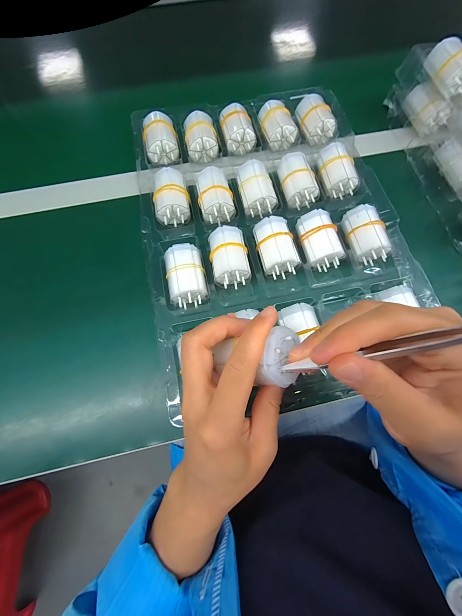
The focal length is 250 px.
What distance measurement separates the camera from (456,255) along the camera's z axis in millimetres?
309

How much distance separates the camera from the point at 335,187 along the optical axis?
305mm

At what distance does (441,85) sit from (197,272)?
378 millimetres

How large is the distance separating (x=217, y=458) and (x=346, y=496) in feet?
0.474

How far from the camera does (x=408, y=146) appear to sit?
351 millimetres

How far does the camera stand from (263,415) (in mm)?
175

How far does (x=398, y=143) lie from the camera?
354 mm

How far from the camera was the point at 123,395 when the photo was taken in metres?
0.253

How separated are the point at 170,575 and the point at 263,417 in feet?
0.420

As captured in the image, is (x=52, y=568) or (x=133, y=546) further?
(x=52, y=568)

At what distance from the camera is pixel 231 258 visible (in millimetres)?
264

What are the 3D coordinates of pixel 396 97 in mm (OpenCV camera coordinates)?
(229, -291, 352)

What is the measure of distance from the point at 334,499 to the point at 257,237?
0.836ft

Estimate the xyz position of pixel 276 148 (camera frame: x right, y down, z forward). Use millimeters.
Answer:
(60, -212, 339)

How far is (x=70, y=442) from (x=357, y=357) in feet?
0.858

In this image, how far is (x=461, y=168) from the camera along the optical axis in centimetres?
30.4

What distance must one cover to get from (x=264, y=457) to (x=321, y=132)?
0.377 meters

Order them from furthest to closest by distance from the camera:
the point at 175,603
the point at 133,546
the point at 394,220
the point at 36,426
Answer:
1. the point at 394,220
2. the point at 36,426
3. the point at 133,546
4. the point at 175,603

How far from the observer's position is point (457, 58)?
29.7 centimetres

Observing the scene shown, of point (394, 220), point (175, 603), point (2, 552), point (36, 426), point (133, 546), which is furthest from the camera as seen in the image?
point (2, 552)

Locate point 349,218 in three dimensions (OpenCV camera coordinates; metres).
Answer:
(0.134, -0.101, 0.287)

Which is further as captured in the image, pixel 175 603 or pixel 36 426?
pixel 36 426

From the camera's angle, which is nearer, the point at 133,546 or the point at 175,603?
the point at 175,603
